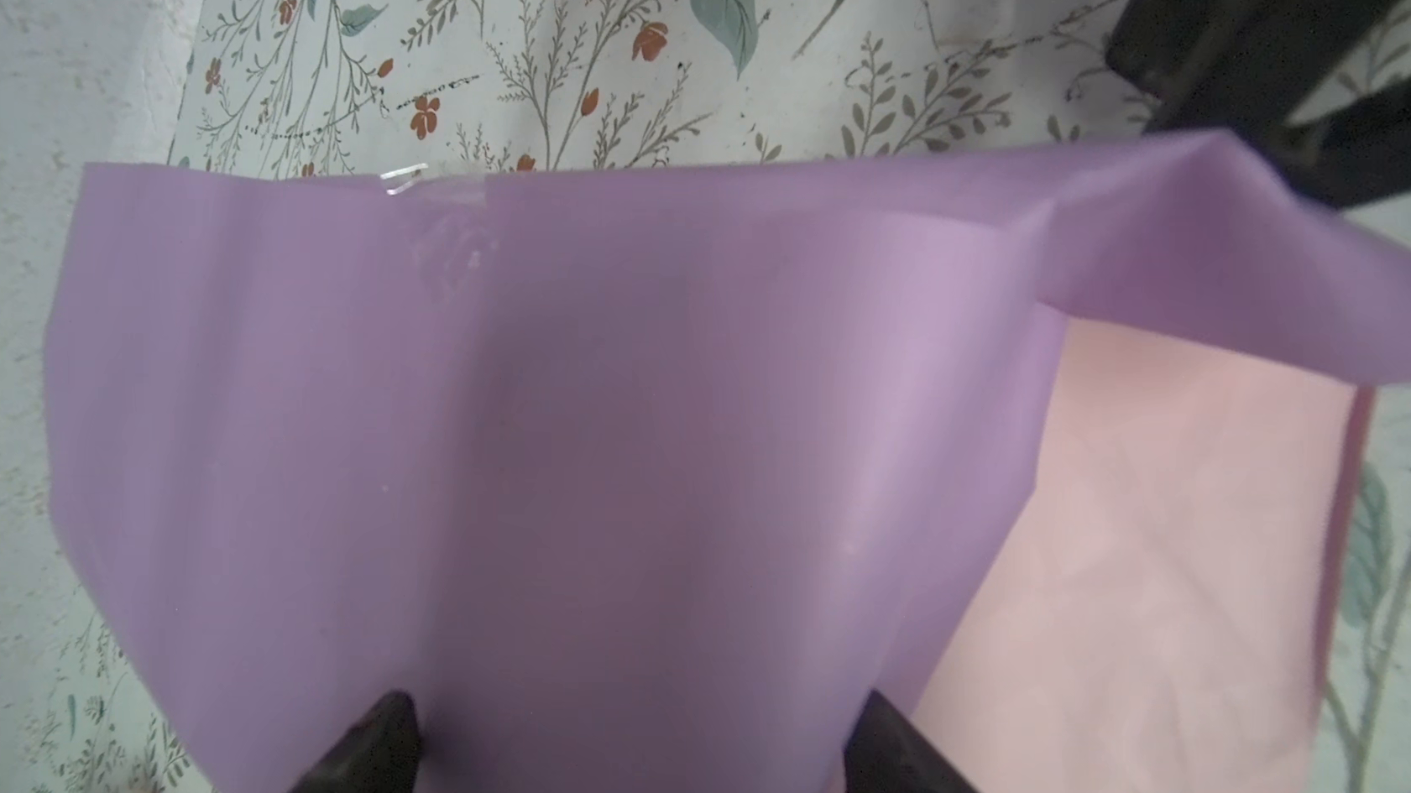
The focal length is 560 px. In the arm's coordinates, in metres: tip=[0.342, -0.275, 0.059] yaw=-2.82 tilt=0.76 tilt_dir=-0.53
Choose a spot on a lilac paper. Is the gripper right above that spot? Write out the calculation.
Lilac paper: at (582, 454)
Spot straight below the gripper: (634, 726)
Offset right in the picture ≈ 0.003 m
Offset up in the picture ≈ 0.043 m
Picture right, in the arm's axes = (cos(yaw), sin(yaw)) = (cos(-2.82), sin(-2.82)) = (-0.949, -0.316)
Picture up, in the arm's axes = (-sin(yaw), cos(yaw)) = (0.316, -0.949)
Move = offset right · picture right + offset up · picture up = 0.003 · (-0.949, -0.316) + 0.043 · (0.316, -0.949) = (0.011, -0.042) m
Goal = tip + move = (0.342, -0.275) + (0.011, -0.042) = (0.353, -0.317) m
Distance to move = √(0.011² + (-0.042)²) = 0.043 m
Lined up (within 0.02 m)? 0.043 ≥ 0.02, so no
